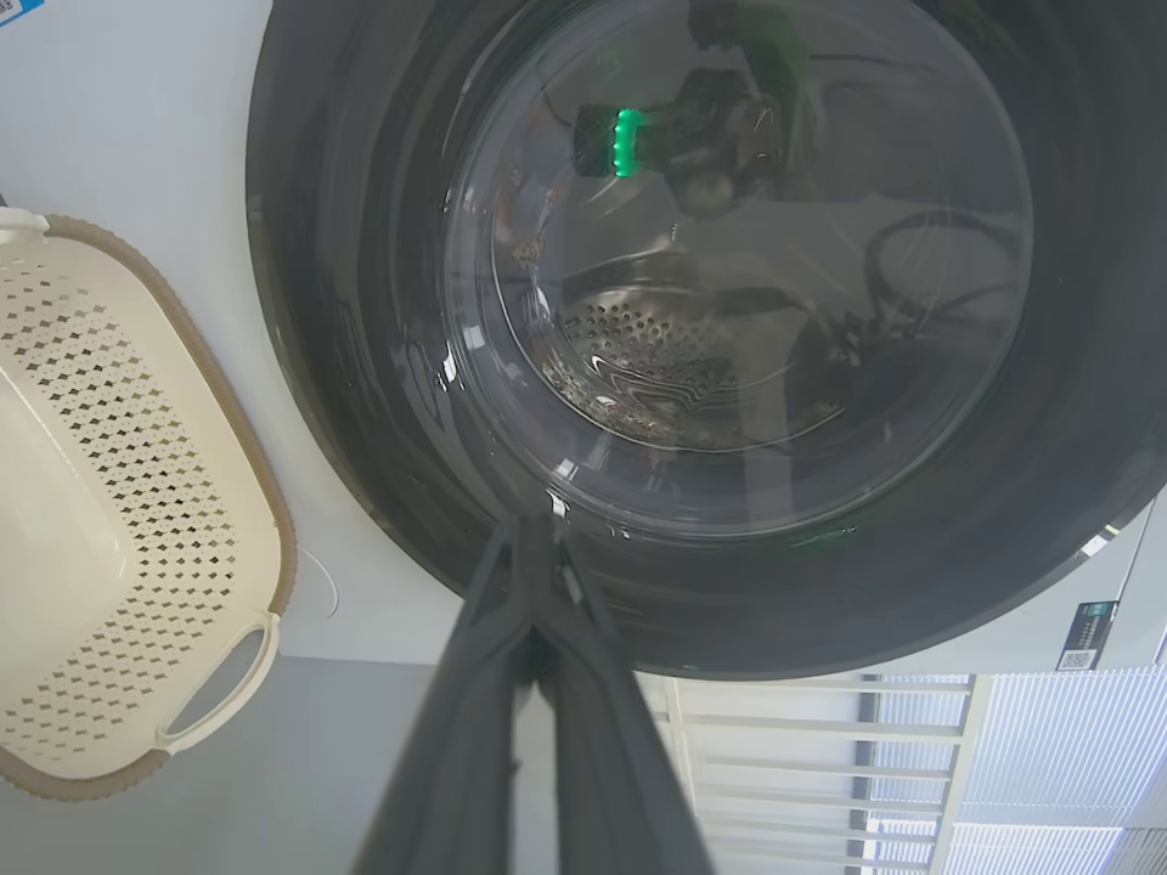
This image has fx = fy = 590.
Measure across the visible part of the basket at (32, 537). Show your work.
Physical size ≈ 28.6 cm
Endpoints: (32, 215), (32, 791)
Size in pixels = 791 − 215 = 576 px
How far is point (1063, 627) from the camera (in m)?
0.366
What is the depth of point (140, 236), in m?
0.362
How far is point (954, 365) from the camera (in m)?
0.289
